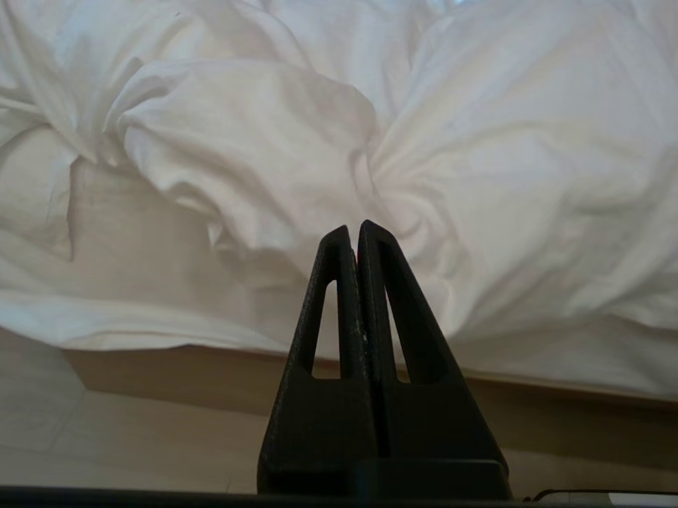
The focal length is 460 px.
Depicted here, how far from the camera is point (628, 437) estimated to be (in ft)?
2.295

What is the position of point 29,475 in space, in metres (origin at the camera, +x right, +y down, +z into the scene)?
(-0.533, 0.382, 0.757)

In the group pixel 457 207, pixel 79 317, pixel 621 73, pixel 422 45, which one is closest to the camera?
pixel 457 207

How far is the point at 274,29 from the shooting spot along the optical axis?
0.461 m

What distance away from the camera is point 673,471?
74.5 cm

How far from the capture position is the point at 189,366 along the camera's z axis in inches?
29.33

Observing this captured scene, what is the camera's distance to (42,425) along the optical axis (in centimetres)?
82.0

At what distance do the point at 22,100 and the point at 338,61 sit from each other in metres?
0.321

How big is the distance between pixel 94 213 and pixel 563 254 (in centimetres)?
46.6

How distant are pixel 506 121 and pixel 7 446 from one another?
958mm

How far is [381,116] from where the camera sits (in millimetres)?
370

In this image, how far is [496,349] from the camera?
51.4 centimetres

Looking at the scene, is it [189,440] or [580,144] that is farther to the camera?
[189,440]

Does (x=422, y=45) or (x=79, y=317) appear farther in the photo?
(x=79, y=317)

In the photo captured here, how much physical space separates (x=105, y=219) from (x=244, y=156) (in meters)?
0.336

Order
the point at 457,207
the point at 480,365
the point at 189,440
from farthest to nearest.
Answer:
1. the point at 189,440
2. the point at 480,365
3. the point at 457,207

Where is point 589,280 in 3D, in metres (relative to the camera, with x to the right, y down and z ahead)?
(0.190, 0.020, 0.361)

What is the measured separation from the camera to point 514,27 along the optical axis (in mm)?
385

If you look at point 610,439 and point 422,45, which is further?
point 610,439

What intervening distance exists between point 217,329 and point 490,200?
1.289ft

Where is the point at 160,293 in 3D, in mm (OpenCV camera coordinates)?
(-224, 50, 568)

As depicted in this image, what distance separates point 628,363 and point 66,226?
632 millimetres

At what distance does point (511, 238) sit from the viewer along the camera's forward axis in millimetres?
291
